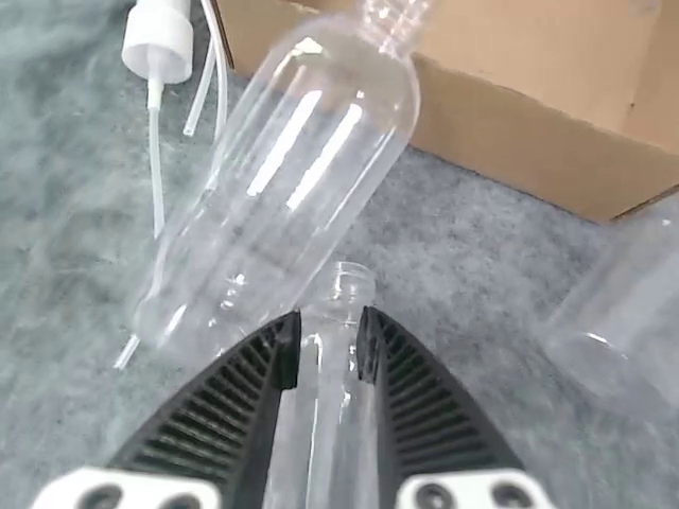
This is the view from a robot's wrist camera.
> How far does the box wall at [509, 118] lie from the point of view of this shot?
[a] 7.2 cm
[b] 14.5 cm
b
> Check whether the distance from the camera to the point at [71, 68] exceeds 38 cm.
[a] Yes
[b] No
b
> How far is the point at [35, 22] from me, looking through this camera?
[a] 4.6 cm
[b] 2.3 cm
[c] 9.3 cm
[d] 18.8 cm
d
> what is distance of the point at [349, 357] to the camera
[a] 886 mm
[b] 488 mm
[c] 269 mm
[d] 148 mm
d
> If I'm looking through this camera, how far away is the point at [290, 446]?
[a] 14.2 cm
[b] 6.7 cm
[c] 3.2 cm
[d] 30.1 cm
a
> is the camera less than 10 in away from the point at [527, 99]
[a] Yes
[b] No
a
